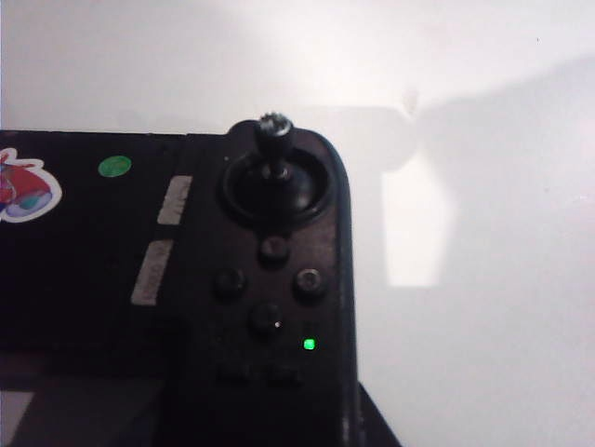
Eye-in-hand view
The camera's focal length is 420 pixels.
**Question:** Is pixel x=562, y=391 further back in the scene than the small green light at x=309, y=345?
**Answer:** Yep.

**Question:** Checking: how far is pixel x=446, y=65 from my camera right now, in cm? Round it.
**Answer:** ~20 centimeters.

**Question:** Which one's nearer, pixel x=383, y=151 or pixel x=495, y=55?
**Answer:** Pixel x=383, y=151.

